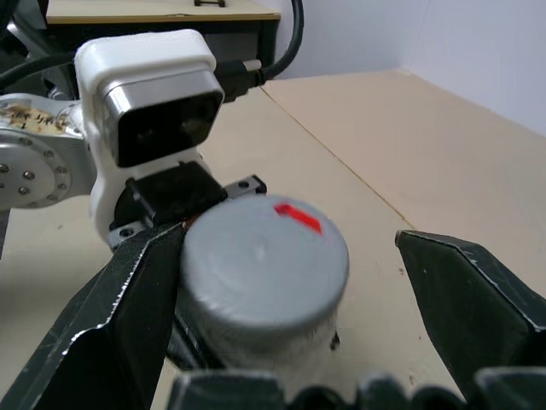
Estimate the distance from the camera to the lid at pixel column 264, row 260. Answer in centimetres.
Approximately 9.1 centimetres

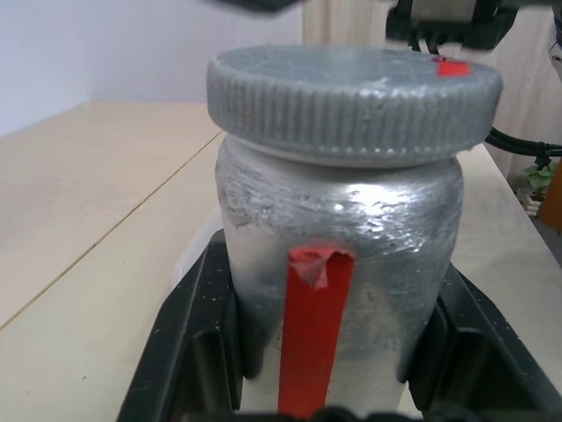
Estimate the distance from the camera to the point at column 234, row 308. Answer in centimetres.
Approximately 6.7 centimetres

